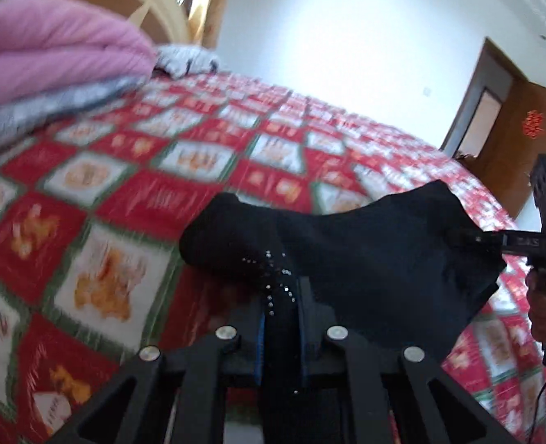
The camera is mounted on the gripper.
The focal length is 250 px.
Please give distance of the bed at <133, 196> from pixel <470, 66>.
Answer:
Around 118.8 inches
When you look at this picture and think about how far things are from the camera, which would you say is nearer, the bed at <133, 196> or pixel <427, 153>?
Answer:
The bed at <133, 196>
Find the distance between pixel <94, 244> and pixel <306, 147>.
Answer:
Around 15.7 inches
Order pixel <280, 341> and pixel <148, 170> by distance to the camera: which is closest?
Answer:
Pixel <280, 341>
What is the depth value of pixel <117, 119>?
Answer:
Around 13.3 inches
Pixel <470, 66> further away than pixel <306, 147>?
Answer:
Yep
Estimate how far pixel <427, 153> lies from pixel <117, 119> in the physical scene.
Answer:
Around 50.8 inches
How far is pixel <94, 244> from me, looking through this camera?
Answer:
Around 6.0 inches
